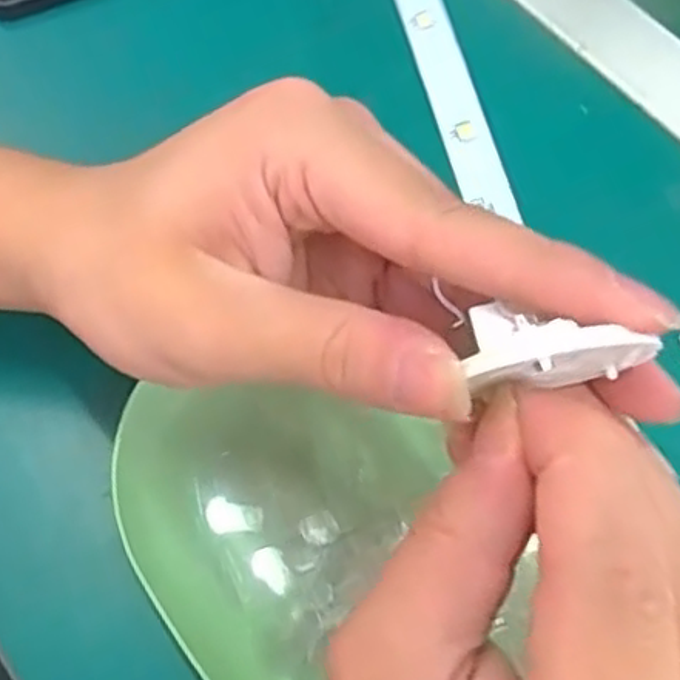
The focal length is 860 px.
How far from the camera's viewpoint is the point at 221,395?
28.6 cm

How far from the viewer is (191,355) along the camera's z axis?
18.9cm

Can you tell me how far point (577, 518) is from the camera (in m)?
0.153

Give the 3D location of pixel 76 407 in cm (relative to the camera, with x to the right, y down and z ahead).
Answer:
(-8.7, 2.2, 28.4)

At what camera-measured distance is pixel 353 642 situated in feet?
0.586

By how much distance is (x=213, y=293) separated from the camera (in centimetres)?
18.3

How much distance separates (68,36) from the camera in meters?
0.349

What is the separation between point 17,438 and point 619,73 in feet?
0.885

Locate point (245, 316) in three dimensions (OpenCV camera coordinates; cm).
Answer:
(-2.0, -0.5, 18.3)

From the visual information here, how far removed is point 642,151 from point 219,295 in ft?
0.742

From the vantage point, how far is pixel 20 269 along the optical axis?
0.208 metres

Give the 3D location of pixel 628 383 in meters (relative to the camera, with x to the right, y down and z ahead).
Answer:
(0.055, 0.006, 0.191)

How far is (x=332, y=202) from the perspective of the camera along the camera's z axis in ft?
0.573

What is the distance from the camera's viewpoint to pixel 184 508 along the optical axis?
0.277m

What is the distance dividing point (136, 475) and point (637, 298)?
6.35 inches
